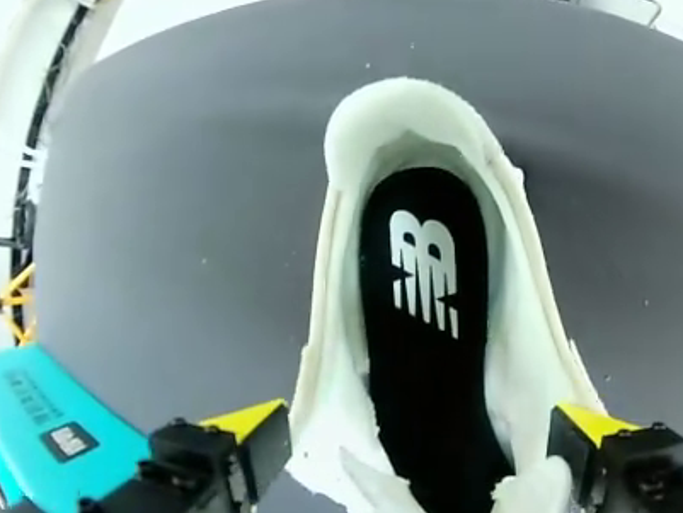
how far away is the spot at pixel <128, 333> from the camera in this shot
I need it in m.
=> 0.294 m
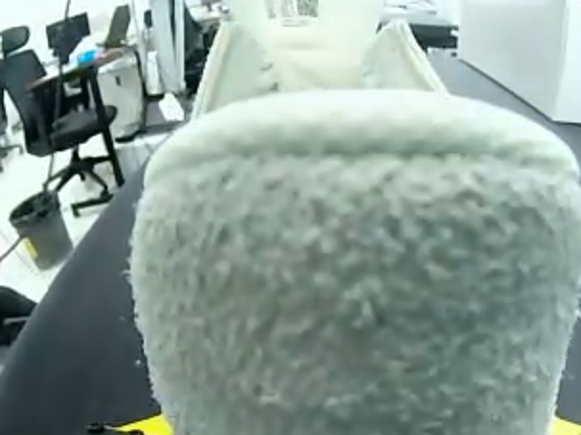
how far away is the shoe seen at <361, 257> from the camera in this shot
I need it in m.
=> 0.045 m
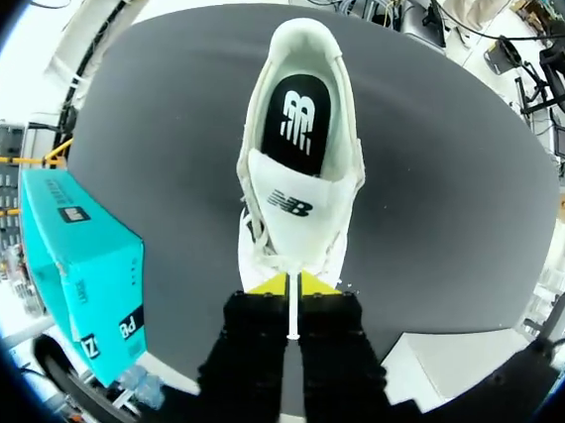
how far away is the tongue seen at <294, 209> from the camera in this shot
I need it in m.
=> 0.124 m
